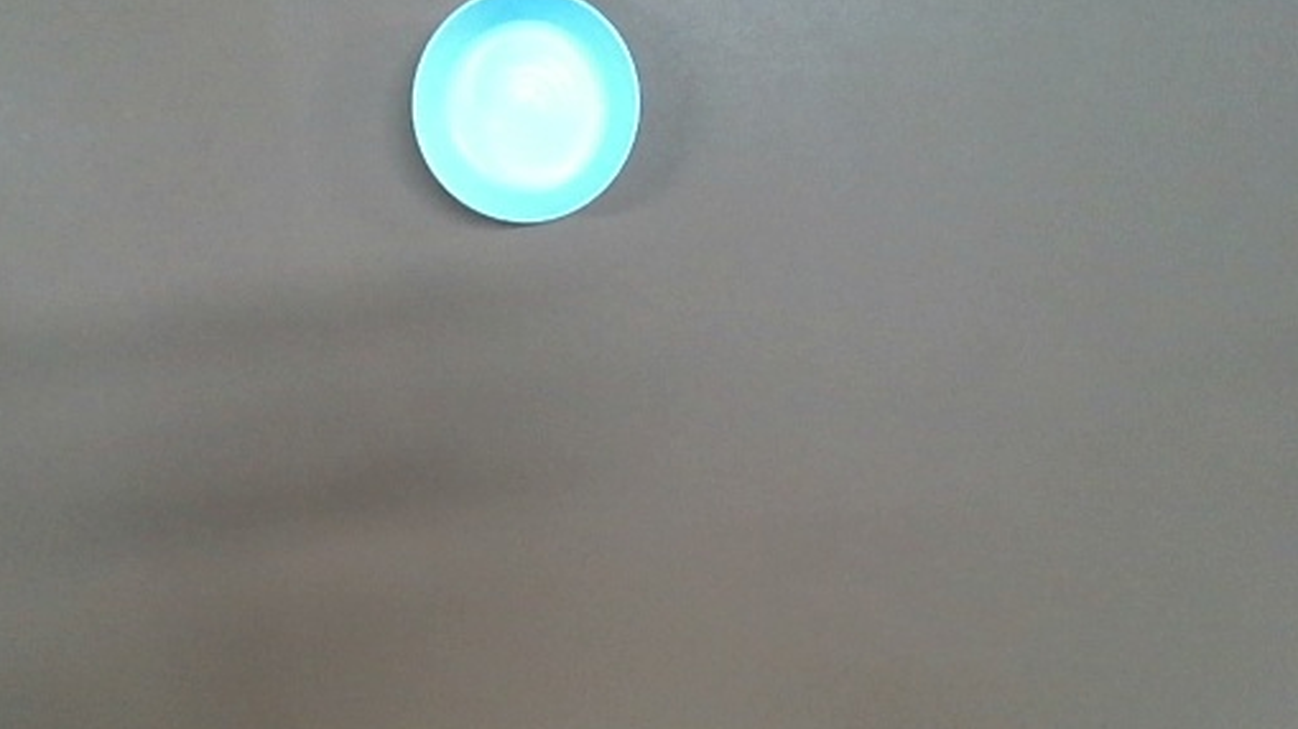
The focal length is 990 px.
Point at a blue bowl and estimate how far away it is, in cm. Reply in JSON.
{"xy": [526, 103], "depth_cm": 55.0}
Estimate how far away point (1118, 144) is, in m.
0.55
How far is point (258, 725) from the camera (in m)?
0.67
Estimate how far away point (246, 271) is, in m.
0.59
